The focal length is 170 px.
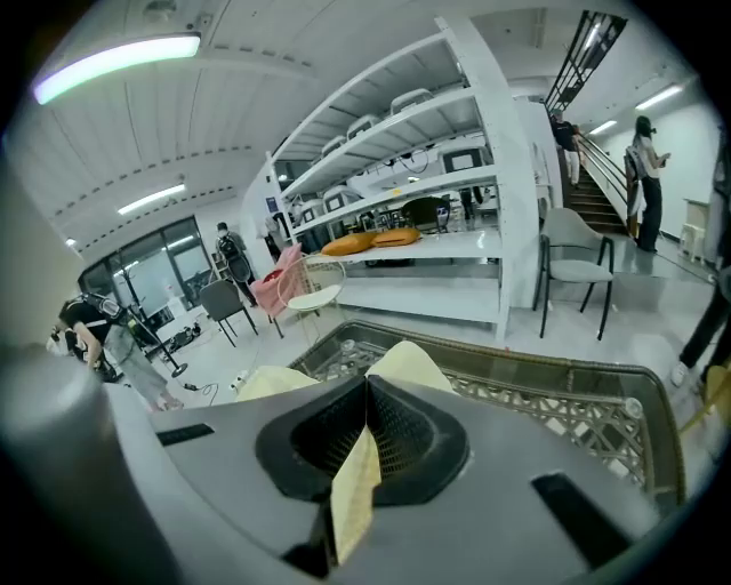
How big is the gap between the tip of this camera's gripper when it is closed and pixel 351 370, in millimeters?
215

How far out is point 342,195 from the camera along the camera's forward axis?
4.658 ft

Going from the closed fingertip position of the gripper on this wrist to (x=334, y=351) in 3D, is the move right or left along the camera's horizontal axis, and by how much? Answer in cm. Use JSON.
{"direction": "left", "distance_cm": 6.4}

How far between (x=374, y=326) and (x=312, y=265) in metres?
1.903

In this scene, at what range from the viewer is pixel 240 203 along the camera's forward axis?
12.388ft

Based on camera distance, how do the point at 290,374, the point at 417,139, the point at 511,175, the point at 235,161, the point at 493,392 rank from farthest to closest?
the point at 235,161 → the point at 417,139 → the point at 511,175 → the point at 290,374 → the point at 493,392

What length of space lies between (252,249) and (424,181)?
456.7 cm

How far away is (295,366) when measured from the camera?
1.067ft

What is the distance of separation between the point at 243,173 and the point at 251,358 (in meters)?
3.854

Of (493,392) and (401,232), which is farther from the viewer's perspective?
(401,232)

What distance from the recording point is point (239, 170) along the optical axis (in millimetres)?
2660

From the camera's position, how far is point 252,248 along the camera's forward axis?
3947mm

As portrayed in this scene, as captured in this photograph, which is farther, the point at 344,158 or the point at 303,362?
the point at 344,158

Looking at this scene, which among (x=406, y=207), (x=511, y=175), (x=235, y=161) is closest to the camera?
(x=511, y=175)

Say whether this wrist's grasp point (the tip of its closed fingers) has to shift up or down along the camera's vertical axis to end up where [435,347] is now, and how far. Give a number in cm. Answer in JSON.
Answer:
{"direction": "down", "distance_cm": 4.3}

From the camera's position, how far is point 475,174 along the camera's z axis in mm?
662

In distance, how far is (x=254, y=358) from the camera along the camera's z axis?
1.512 metres

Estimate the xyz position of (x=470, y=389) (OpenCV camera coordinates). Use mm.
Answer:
(144, 134, 203)

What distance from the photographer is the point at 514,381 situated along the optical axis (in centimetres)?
18.1

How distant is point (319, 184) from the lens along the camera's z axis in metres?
1.669

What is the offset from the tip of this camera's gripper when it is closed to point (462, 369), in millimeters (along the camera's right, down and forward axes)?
(153, 64, 127)

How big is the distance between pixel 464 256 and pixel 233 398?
196.1 cm

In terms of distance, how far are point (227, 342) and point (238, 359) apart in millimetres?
669

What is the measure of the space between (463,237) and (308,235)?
3.725 meters

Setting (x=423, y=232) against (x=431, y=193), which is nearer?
(x=431, y=193)

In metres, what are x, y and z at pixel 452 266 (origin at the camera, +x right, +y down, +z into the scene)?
(0.830, -0.263, 1.558)

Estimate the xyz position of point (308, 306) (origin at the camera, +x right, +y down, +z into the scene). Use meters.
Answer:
(-0.394, 0.087, 1.130)
